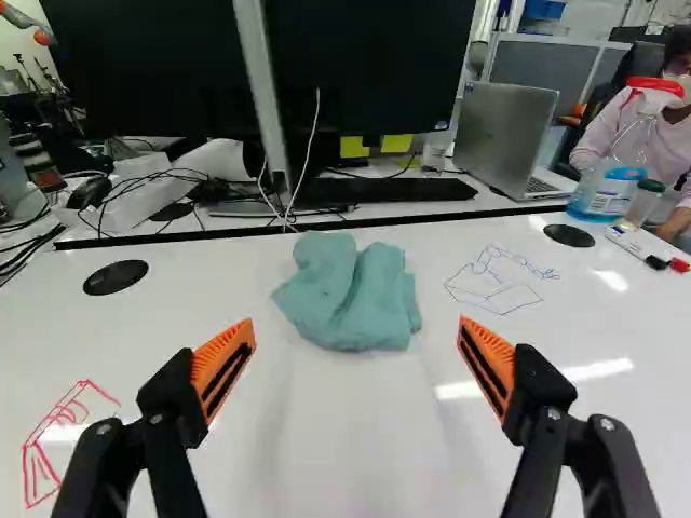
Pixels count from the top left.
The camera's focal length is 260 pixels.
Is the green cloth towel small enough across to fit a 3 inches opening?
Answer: no
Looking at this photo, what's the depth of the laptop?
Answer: 23.9 inches
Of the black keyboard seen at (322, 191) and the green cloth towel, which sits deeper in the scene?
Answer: the black keyboard
